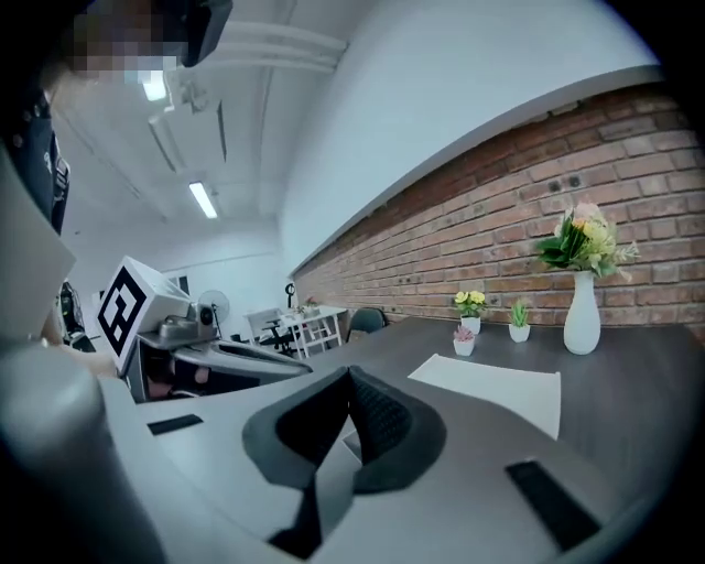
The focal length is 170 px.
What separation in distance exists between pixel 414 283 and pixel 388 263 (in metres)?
0.230

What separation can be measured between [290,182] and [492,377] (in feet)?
9.820

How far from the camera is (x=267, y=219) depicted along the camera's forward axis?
12.379 ft

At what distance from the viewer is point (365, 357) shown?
55.8 cm

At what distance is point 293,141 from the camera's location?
183.9 centimetres

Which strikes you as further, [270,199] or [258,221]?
[258,221]

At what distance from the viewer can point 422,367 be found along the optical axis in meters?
0.297

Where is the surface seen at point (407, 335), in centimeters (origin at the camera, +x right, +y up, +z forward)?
(23.2, -22.2, 67.3)

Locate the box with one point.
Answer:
[496, 391]

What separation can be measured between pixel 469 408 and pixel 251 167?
11.010 feet

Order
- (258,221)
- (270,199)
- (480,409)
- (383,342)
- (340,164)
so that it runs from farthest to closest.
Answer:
1. (258,221)
2. (270,199)
3. (340,164)
4. (383,342)
5. (480,409)

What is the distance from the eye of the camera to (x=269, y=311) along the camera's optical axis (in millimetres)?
3504

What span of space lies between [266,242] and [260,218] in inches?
26.07

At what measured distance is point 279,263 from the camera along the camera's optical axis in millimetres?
3842

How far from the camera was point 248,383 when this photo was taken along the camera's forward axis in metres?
0.098

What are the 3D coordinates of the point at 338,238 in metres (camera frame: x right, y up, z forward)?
(-0.131, 0.428, 1.548)

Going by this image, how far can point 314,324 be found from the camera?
1.596 m

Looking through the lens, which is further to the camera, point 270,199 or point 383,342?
point 270,199
